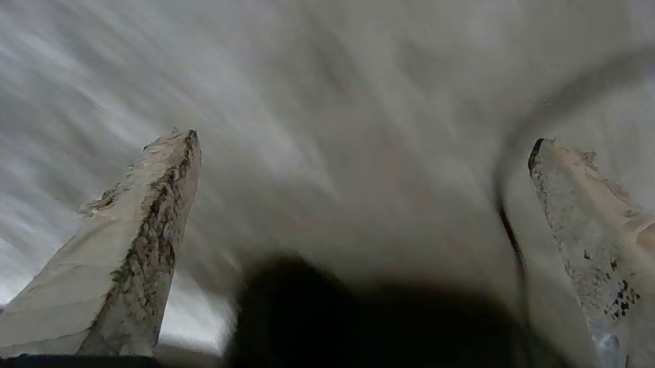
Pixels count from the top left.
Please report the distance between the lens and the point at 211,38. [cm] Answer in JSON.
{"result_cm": 29.2}
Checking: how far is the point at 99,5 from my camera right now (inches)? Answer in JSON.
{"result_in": 11.3}
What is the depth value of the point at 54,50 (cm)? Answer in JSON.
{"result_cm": 32.5}
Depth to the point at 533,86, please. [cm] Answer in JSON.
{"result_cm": 27.6}
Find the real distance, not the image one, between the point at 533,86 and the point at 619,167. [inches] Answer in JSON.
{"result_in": 4.1}
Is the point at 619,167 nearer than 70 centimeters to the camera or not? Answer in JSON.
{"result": true}
